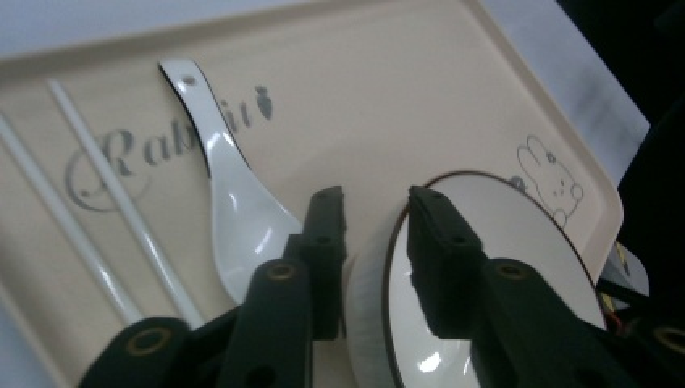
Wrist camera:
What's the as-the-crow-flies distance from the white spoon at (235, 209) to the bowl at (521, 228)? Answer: That's roughly 131 millimeters.
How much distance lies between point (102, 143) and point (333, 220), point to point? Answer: Looks like 116 millimeters.
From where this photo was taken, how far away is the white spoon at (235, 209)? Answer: Estimated at 155 millimeters.
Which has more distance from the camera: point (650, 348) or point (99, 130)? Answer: I think point (99, 130).
